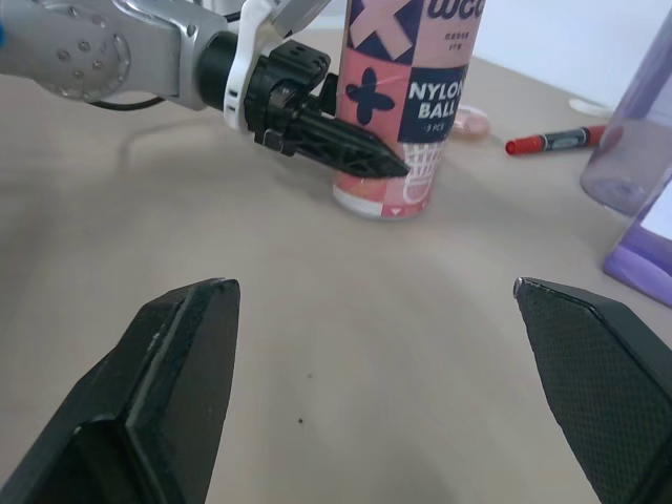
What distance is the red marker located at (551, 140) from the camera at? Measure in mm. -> around 374mm
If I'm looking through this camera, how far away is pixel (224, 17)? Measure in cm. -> around 25.9cm
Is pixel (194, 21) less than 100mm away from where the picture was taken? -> nope
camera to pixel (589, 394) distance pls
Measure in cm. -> around 7.3cm
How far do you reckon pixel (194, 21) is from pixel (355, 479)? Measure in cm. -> around 25.2cm
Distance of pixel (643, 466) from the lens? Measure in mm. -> around 61mm
